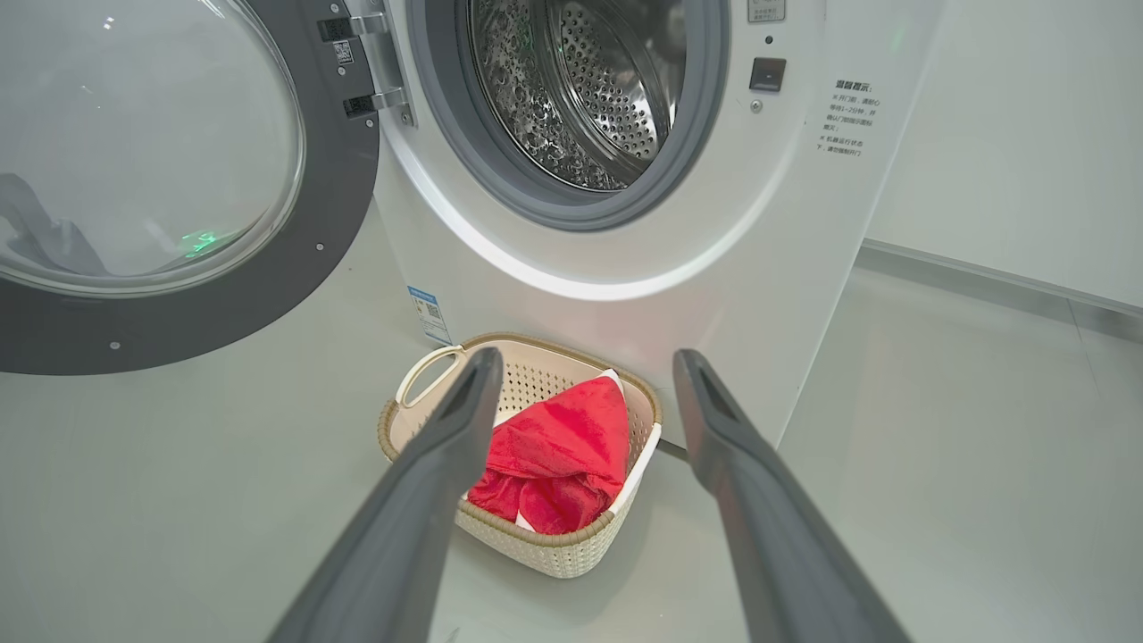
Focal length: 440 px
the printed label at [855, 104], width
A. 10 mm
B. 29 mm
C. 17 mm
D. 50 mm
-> B.
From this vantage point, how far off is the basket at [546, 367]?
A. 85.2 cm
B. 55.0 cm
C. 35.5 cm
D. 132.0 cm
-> B.
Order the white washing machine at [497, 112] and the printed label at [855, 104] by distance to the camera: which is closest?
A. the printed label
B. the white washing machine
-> A.
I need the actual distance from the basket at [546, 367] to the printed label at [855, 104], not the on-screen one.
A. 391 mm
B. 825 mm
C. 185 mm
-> A.
